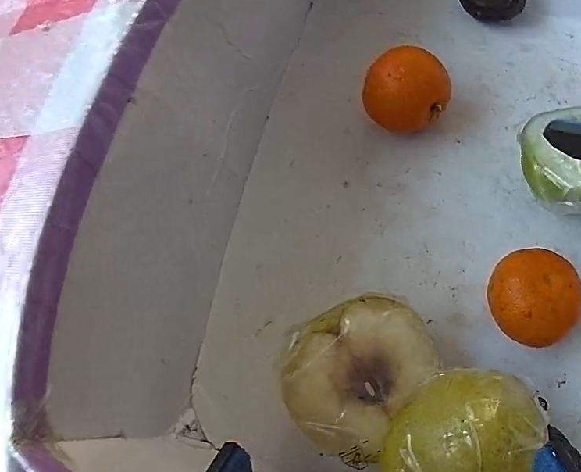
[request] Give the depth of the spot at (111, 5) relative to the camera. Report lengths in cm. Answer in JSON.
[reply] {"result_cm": 16.6}
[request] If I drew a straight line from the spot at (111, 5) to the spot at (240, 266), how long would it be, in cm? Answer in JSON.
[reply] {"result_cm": 13.5}
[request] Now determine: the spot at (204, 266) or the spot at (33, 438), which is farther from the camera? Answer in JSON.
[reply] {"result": "spot at (204, 266)"}
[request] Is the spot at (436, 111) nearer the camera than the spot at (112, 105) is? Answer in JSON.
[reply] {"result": false}
